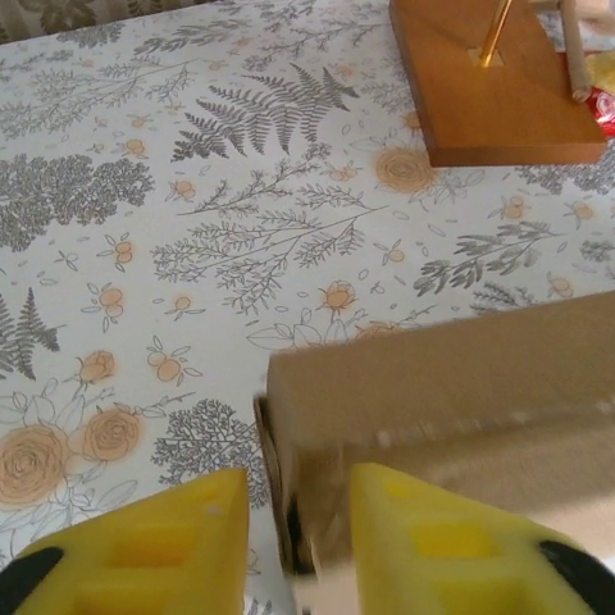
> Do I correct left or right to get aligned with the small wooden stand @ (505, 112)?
That's right.
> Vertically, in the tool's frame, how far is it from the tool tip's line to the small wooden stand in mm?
Moving 43 mm up aligns it.
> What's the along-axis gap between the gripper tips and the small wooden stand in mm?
About 315 mm, forward only.
